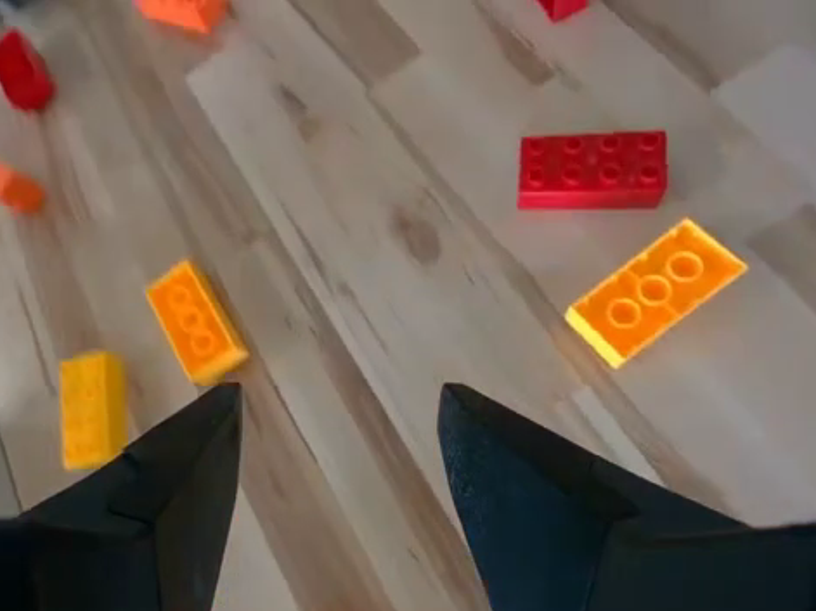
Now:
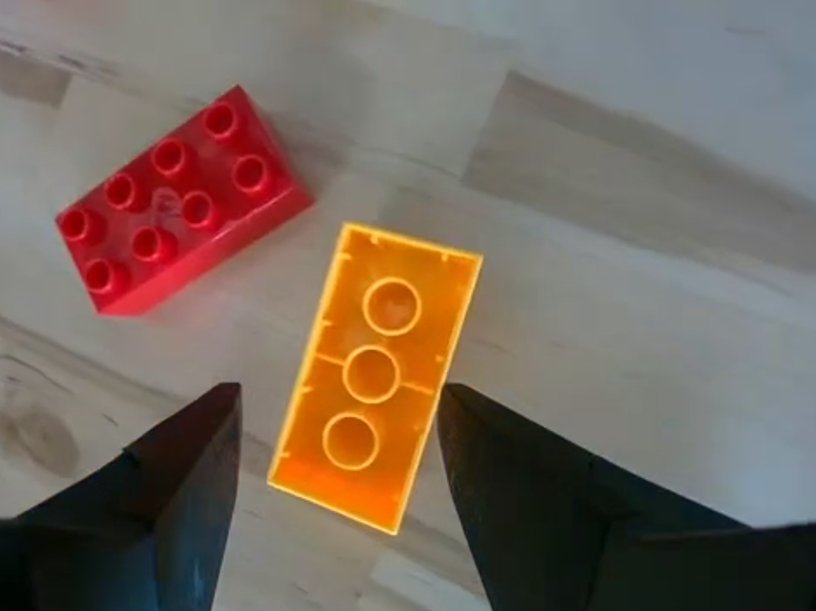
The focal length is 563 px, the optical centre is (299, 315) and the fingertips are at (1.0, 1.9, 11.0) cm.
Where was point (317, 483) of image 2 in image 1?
[595, 323]
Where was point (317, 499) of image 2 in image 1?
[590, 330]
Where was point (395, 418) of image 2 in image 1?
[652, 315]
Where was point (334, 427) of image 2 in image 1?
[618, 303]
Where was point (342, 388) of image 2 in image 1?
[633, 290]
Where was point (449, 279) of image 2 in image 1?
[724, 268]
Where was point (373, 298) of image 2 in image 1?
[676, 259]
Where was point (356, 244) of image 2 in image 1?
[683, 231]
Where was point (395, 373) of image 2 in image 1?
[666, 296]
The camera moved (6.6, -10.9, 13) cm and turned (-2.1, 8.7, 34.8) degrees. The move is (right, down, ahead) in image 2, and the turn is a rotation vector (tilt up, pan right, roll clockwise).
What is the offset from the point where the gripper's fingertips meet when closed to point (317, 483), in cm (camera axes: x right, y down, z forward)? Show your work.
In image 1: (595, 323)
Lens distortion: small
Without the rotation = (595, 323) rotated by (2.1, -8.7, -34.8) degrees = (449, 167)
Shift in y = 167 - 483 = -316 px
Pixels from centre = 167 - 315 = -148 px
Depth = (focal length * move down - pixels from centre * move ahead) / shift = (563 * (-10.9) - (-148) * 13) / (-316) = (-6136.7 - (-1924)) / (-316) = -4212.7 / (-316) = 13.3 cm
Right of the camera = (x - centre x) * depth / focal length = (317 - 299) * 13.3 / 563 = 0.4 cm
Down from the camera = (y - centre y) * depth / focal length = (483 - 315) * 13.3 / 563 = 4.0 cm
From the fingertips = (right, down, depth) - fingertips = (0.4, 4.0, 13.3) - (1.0, 1.9, 11.0) = (-0.6, 2.1, 2.3) cm
Between the fingers? no
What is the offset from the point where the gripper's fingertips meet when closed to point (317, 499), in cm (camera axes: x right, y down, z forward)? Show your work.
In image 1: (590, 330)
Lens distortion: small
Without the rotation = (590, 330) rotated by (2.1, -8.7, -34.8) degrees = (449, 175)
Shift in y = 175 - 499 = -324 px
Pixels from centre = 175 - 315 = -140 px
Depth = (focal length * move down - pixels from centre * move ahead) / shift = (563 * (-10.9) - (-140) * 13) / (-324) = (-6136.7 - (-1820)) / (-324) = -4316.7 / (-324) = 13.3 cm
Right of the camera = (x - centre x) * depth / focal length = (317 - 299) * 13.3 / 563 = 0.4 cm
Down from the camera = (y - centre y) * depth / focal length = (499 - 315) * 13.3 / 563 = 4.3 cm
From the fingertips = (right, down, depth) - fingertips = (0.4, 4.3, 13.3) - (1.0, 1.9, 11.0) = (-0.6, 2.4, 2.3) cm
Between the fingers? no
